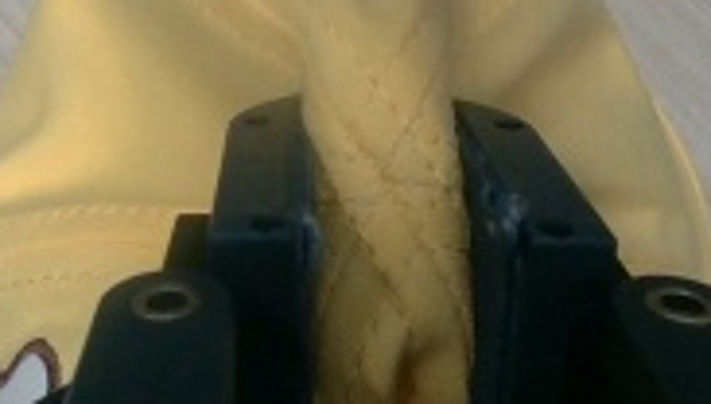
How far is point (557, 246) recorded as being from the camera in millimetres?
80

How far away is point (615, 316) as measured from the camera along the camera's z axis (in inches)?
2.91

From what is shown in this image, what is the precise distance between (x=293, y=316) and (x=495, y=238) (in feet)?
0.071

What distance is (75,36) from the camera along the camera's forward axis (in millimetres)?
129

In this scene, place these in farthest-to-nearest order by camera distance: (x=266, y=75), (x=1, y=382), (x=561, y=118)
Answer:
1. (x=561, y=118)
2. (x=266, y=75)
3. (x=1, y=382)

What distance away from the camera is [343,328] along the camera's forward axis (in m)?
0.094

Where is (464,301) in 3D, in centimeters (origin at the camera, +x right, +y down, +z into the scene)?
(1.2, 1.1, 9.7)

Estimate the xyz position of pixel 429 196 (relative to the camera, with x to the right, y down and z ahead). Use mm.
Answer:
(8, -1, 99)

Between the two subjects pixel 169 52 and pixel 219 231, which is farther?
pixel 169 52

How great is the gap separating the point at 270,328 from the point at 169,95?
55 mm

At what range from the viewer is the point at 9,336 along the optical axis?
0.107 meters

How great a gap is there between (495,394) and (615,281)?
0.016m

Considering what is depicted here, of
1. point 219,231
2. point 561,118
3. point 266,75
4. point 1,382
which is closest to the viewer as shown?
point 219,231

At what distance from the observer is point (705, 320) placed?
0.073m

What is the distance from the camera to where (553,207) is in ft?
0.279

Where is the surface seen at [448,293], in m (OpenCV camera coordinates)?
(0.010, 0.010, 0.096)

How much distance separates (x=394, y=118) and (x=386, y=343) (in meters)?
0.027

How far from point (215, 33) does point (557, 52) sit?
2.49 inches

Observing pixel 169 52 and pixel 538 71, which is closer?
pixel 169 52

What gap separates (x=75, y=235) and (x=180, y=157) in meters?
0.018

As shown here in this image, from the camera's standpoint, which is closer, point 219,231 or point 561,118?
point 219,231

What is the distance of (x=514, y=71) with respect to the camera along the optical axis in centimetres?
14.5

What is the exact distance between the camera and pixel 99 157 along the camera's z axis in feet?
0.393
